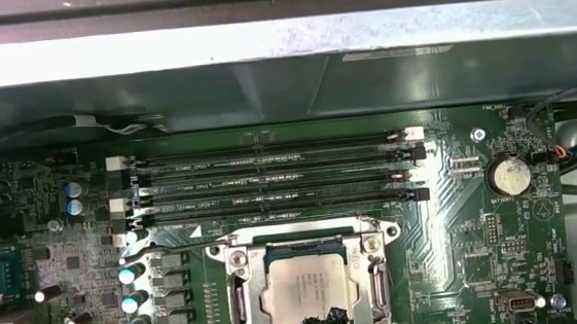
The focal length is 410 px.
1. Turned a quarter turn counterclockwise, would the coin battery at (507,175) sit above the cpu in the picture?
Yes.
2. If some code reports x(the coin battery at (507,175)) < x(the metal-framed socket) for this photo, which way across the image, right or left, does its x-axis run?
Left.
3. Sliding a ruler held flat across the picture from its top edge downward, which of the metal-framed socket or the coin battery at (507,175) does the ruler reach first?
The coin battery.
